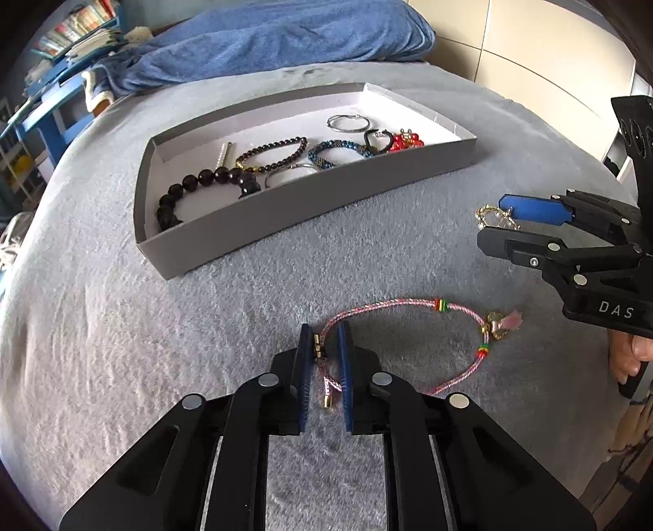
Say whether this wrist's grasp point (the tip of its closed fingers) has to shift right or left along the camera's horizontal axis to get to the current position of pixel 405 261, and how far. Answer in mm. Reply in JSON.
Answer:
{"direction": "right", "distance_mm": 48}

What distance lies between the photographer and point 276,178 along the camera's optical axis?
0.630 feet

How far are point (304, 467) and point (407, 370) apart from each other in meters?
0.065

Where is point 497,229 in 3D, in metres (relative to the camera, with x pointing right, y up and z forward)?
(0.095, 0.022, 0.116)

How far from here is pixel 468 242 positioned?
0.156 meters

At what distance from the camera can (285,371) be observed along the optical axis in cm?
8.6

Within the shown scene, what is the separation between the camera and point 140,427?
8.3cm

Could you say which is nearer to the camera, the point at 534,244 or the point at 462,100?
the point at 534,244

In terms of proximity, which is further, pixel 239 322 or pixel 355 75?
pixel 355 75

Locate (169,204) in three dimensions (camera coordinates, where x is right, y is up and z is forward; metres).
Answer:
(-0.123, 0.051, 0.165)

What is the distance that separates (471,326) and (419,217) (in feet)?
0.279

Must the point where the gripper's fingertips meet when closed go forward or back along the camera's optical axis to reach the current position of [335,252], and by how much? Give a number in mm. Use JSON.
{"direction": "forward", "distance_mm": 19}

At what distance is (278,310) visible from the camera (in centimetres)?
12.7

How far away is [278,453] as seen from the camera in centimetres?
8.6

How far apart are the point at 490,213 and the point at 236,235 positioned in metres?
0.172

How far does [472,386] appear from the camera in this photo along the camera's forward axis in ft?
0.330

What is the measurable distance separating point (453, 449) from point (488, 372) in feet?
0.242

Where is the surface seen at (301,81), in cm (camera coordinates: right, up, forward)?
(-5.1, 38.6, 40.9)

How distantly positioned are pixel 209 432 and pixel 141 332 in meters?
0.093

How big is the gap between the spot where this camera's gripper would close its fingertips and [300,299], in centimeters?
2.4

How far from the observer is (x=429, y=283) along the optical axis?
5.37 inches

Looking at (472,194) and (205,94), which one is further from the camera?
(205,94)

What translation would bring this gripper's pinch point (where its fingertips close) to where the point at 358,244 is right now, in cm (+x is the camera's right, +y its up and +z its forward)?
(2.0, 5.0, 2.2)

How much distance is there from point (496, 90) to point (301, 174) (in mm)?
1534

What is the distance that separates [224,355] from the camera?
0.368 ft

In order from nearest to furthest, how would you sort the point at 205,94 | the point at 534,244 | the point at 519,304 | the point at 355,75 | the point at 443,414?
the point at 443,414 → the point at 534,244 → the point at 519,304 → the point at 205,94 → the point at 355,75

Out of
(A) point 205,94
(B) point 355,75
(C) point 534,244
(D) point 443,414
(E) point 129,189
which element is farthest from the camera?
(B) point 355,75
